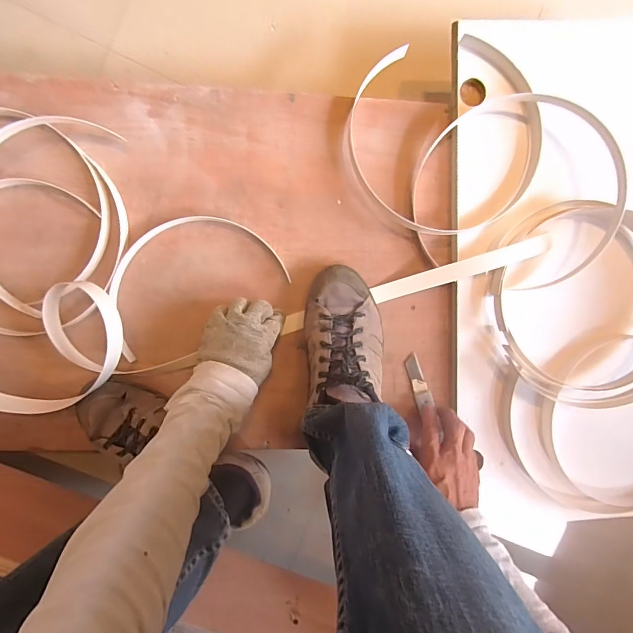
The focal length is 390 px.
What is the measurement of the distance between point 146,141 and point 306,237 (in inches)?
9.30

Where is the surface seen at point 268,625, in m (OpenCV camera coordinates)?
(-0.051, 0.325, 0.413)

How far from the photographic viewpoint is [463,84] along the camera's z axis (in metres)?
0.51

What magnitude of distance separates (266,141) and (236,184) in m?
0.07

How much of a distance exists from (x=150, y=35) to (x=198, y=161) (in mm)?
274

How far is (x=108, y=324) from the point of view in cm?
44.0

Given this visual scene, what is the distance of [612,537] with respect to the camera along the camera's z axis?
0.81m

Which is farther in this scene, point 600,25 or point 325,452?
point 600,25

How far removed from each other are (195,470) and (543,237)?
499mm

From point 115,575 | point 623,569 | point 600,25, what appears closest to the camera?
point 115,575

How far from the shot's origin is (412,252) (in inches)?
21.41

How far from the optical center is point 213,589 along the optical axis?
0.42m

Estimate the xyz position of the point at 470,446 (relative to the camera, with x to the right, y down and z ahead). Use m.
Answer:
(0.193, 0.163, 0.491)

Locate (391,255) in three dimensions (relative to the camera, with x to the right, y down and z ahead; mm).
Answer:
(103, -84, 543)

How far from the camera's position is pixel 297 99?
51.2 centimetres

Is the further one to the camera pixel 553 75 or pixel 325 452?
pixel 553 75

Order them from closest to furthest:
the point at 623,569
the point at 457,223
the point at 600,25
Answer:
the point at 457,223
the point at 600,25
the point at 623,569

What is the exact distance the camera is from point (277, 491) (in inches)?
27.93

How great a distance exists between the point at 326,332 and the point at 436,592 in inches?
12.57

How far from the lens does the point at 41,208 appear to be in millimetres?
497

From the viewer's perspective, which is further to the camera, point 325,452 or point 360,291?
point 360,291

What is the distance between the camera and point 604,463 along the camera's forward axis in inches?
21.96

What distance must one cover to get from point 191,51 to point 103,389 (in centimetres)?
52.7
